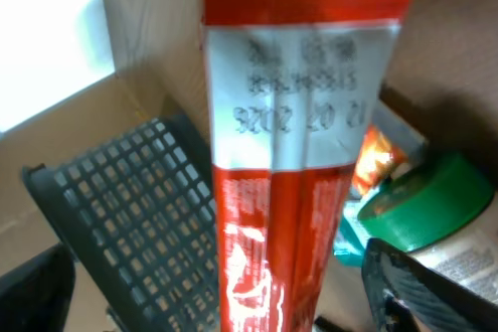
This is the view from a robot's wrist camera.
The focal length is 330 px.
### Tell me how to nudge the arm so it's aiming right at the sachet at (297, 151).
1.9 centimeters right / 4.1 centimeters up

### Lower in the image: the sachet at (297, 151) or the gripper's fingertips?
the gripper's fingertips

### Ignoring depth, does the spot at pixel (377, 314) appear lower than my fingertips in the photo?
yes

